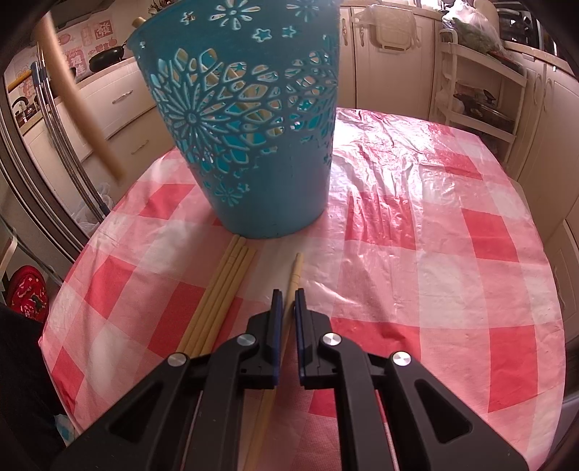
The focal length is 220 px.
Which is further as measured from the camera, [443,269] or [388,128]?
[388,128]

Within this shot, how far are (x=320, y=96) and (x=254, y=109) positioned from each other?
36 mm

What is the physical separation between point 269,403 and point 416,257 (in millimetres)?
130

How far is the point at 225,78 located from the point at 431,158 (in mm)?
241

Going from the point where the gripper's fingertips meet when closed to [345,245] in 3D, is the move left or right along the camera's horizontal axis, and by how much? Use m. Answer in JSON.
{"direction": "right", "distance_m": 0.037}

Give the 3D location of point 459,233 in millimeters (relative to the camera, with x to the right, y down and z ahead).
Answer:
(138, -7, 143)

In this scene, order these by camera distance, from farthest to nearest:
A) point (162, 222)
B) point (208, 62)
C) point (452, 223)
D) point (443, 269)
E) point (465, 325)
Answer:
point (162, 222), point (452, 223), point (443, 269), point (465, 325), point (208, 62)

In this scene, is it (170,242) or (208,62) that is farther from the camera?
(170,242)

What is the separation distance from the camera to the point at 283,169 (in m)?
0.120

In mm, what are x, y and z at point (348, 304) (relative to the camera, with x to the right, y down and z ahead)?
(34, 36, 124)

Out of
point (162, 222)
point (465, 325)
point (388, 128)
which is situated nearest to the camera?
point (465, 325)

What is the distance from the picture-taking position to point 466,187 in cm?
17.5

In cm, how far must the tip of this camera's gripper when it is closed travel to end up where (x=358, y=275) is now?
4.5

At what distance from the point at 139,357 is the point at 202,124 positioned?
14.9cm

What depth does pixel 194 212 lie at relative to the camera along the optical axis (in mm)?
196

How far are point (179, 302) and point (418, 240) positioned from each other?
17.7 cm

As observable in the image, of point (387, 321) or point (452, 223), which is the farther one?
point (452, 223)

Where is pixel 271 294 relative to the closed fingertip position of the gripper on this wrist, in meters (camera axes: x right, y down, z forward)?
(-0.013, -0.005, 0.006)

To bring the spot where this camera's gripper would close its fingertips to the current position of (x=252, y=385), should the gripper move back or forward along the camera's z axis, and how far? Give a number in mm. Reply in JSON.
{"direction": "back", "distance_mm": 63}

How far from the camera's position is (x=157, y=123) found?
1.037 meters

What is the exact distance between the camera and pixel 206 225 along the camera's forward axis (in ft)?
0.598

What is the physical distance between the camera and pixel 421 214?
0.527 feet

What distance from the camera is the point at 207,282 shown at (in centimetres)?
14.6

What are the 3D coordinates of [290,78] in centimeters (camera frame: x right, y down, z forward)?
(0.0, -7.2, 7.9)

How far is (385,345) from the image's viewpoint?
0.344 ft

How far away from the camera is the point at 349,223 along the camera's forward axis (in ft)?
0.538

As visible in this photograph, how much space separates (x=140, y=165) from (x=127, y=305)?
1259mm
